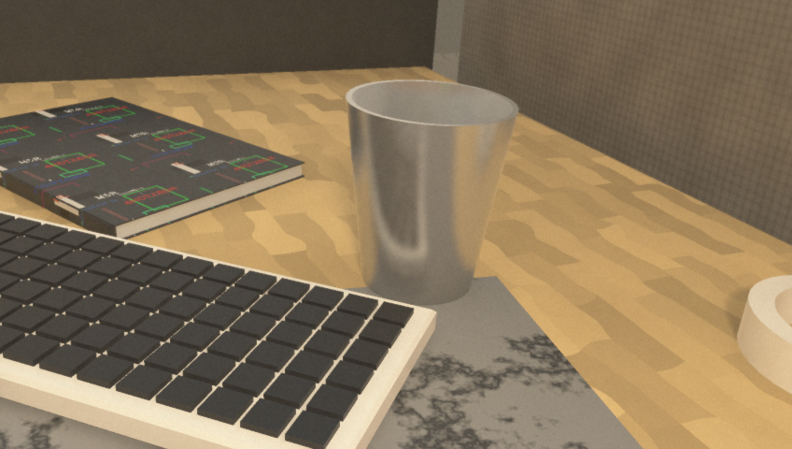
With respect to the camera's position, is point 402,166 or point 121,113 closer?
point 402,166

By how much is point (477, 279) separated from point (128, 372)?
208 millimetres

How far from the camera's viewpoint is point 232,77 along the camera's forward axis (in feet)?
2.815

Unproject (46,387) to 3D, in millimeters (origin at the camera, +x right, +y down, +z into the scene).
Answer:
(-142, 66, 311)

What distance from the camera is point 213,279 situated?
396mm

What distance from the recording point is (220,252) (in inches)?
18.16

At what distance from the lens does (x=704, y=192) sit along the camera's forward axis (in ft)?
2.192

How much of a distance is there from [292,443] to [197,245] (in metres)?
0.209

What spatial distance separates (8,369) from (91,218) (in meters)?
0.166

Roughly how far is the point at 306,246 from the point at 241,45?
1.501ft

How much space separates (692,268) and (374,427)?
0.869ft

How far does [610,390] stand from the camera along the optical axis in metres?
0.357

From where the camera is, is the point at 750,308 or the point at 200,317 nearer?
the point at 200,317

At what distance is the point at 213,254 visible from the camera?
457 mm

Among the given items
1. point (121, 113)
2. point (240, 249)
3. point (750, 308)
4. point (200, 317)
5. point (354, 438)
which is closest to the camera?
point (354, 438)

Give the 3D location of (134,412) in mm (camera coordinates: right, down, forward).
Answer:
(-103, 74, 300)

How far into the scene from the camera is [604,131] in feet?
2.542

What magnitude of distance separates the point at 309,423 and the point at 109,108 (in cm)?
47.7

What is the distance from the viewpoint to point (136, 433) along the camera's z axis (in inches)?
11.87

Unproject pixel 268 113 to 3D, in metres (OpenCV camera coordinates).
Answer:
(-0.123, -0.107, 0.736)

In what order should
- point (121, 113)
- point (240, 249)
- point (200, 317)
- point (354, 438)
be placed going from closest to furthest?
point (354, 438), point (200, 317), point (240, 249), point (121, 113)

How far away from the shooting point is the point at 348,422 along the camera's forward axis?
302 mm

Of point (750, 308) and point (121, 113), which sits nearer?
point (750, 308)
